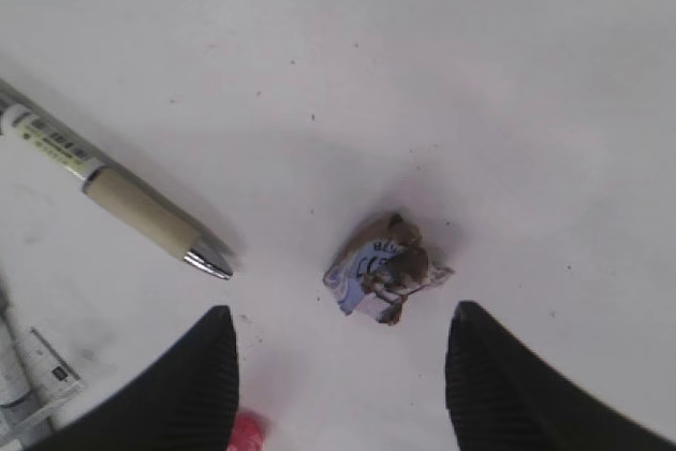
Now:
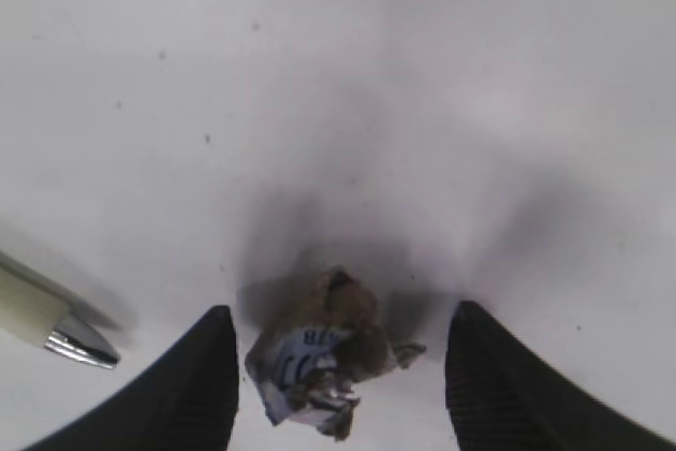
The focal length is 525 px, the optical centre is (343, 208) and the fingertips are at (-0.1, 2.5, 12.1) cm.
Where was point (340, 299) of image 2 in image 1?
[397, 228]
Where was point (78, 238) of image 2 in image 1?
[214, 183]
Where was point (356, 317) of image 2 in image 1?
[408, 240]
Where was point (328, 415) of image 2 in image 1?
[385, 306]
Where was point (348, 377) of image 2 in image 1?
[400, 283]
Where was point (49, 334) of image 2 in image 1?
[187, 251]
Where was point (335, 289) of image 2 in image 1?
[394, 223]
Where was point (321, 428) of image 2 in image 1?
[378, 319]
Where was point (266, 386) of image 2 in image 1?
[343, 284]
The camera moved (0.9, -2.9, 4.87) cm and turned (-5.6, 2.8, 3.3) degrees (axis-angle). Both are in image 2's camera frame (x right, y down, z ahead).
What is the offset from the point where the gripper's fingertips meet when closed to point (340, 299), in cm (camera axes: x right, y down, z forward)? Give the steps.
Match in image 1: (397, 228)
Lens distortion: small
Without the rotation = (397, 228) rotated by (5.6, -2.8, -3.3) degrees = (371, 174)
Disparity in y = 174 - 299 = -125 px
Pixels from centre = 174 - 208 = -34 px
Depth = (focal length * move down - pixels from centre * move ahead) / disparity = (525 * (-2.9) - (-34) * 4.87) / (-125) = (-1522.5 - (-165.58)) / (-125) = -1356.92 / (-125) = 10.9 cm
Right of the camera = (x - centre x) * depth / focal length = (340 - 343) * 10.9 / 525 = -0.1 cm
Down from the camera = (y - centre y) * depth / focal length = (299 - 208) * 10.9 / 525 = 1.9 cm
From the fingertips = (right, down, depth) - fingertips = (-0.1, 1.9, 10.9) - (-0.1, 2.5, 12.1) = (0.0, -0.6, -1.2) cm
Between the fingers? maybe
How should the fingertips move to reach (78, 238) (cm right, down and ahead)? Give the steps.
Match in image 1: (214, 183)
Lens distortion: small
Without the rotation = (214, 183) rotated by (5.6, -2.8, -3.3) degrees = (182, 139)
Disparity in x = 182 - 78 = 104 px
Pixels from centre = 182 - 343 = -161 px
Depth = (focal length * move right - pixels from centre * move ahead) / disparity = (525 * 0.9 - (-161) * 4.87) / 104 = (472.5 - (-784.07)) / 104 = 1256.57 / 104 = 12.1 cm
Right of the camera = (x - centre x) * depth / focal length = (78 - 343) * 12.1 / 525 = -6.1 cm
Down from the camera = (y - centre y) * depth / focal length = (238 - 208) * 12.1 / 525 = 0.7 cm
From the fingertips = (right, down, depth) - fingertips = (-6.1, 0.7, 12.1) - (-0.1, 2.5, 12.1) = (-6.0, -1.8, 0.0) cm
Between the fingers? no
